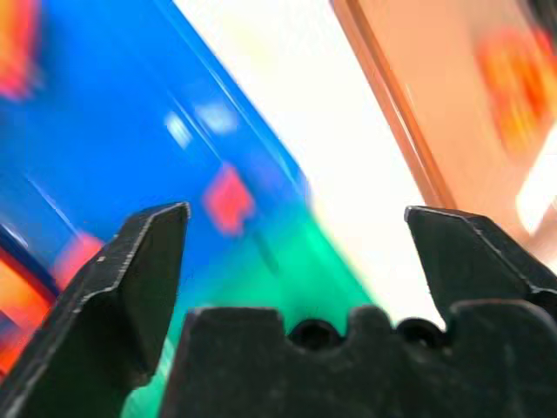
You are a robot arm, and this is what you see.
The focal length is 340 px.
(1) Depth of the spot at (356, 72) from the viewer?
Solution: Somewhere near 295 mm.
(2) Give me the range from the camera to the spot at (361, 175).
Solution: Around 275 mm.
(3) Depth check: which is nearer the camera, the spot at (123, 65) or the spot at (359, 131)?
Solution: The spot at (123, 65) is in front.
